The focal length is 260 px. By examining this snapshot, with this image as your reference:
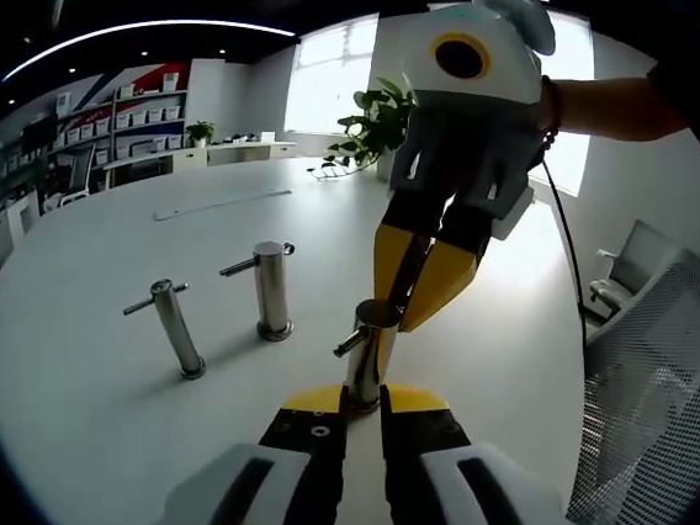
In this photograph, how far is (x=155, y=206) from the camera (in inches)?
16.49

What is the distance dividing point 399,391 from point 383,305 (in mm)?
39

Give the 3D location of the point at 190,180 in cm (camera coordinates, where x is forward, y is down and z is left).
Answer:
(64.8, -24.8, 47.9)

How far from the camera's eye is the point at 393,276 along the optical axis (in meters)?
0.122

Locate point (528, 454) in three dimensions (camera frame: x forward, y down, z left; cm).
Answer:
(9.4, 11.2, -10.4)

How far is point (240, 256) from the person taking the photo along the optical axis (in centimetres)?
26.9

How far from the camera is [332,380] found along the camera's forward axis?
0.146 meters

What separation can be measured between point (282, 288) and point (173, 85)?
218.44 inches

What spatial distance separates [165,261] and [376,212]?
1.170 feet

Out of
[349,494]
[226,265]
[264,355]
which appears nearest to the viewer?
[349,494]

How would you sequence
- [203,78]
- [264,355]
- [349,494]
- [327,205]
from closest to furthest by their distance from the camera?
1. [349,494]
2. [264,355]
3. [327,205]
4. [203,78]

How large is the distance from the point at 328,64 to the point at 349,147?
3.518 meters

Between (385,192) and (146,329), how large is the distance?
598mm

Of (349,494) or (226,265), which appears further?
(226,265)

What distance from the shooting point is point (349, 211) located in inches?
18.04

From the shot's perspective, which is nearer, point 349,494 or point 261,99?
point 349,494

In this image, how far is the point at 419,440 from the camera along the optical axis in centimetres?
6.3

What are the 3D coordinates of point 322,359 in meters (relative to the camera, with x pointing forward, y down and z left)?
(0.160, 0.062, 0.018)

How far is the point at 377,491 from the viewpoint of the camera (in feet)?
0.280

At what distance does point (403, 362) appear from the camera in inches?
6.44

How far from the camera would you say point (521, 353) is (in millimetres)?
174

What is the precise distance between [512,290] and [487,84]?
0.251 m
